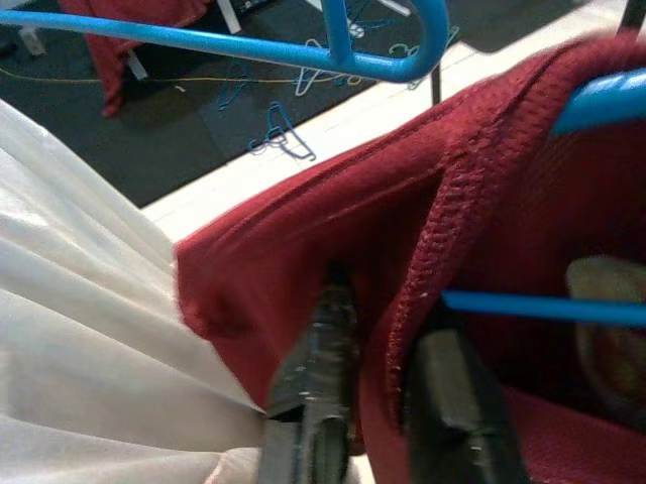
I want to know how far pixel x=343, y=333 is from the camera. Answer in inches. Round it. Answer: 3
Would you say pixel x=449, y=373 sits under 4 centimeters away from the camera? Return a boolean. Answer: False
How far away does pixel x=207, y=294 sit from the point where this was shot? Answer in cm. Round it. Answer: 10
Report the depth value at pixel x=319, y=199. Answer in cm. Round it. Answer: 8
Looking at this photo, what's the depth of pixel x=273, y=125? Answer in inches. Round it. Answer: 49
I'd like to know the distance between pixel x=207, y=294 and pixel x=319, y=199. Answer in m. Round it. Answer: 0.04
